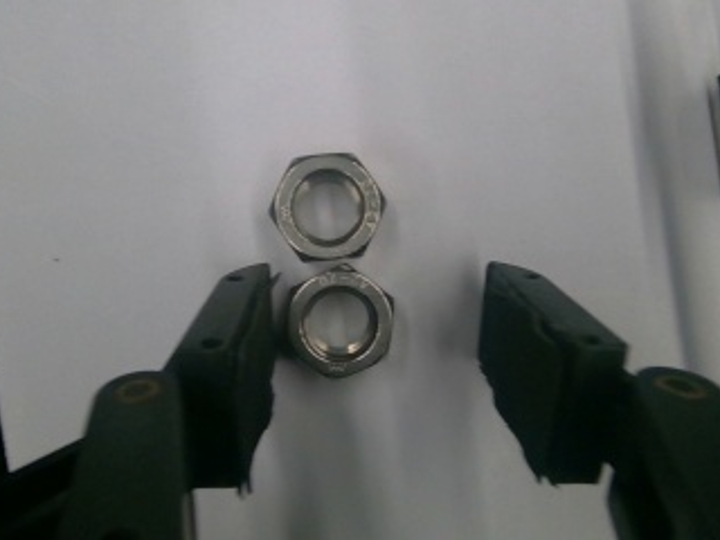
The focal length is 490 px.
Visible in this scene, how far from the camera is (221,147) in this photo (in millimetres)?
106

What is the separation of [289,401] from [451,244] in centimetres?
5.1

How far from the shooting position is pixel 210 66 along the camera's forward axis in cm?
10.5

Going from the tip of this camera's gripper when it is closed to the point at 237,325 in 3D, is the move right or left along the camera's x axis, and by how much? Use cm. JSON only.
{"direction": "left", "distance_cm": 2.1}

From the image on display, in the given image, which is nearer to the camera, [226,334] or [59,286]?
[226,334]

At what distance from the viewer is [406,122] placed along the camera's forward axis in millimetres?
108

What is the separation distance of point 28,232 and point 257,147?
0.180ft

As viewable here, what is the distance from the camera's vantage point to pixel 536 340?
0.073 metres

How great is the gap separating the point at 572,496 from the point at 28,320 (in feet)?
0.424

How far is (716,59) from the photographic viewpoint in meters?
0.111

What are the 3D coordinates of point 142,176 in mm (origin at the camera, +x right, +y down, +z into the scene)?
(-48, -21, 106)

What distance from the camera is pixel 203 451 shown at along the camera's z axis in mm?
66

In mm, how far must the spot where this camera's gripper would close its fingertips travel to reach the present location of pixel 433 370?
19

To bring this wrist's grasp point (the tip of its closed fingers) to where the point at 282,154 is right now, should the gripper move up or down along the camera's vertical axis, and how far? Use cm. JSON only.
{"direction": "up", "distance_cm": 3.4}

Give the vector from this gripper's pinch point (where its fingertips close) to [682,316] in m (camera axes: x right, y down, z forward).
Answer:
(0.069, 0.002, 0.000)

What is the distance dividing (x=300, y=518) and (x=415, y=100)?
9.8cm

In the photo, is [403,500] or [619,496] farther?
[403,500]

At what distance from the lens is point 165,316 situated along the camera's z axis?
10.7 cm

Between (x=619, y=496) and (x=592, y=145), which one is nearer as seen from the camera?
(x=619, y=496)

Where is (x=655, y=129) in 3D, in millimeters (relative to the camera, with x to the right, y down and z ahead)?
(65, -31, 111)

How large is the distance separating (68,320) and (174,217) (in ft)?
0.110

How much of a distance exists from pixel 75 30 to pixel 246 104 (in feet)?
0.134

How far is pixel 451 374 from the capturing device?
11.1cm

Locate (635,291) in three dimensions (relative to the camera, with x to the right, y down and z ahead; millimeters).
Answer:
(62, 5, 112)

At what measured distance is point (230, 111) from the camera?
0.106 meters
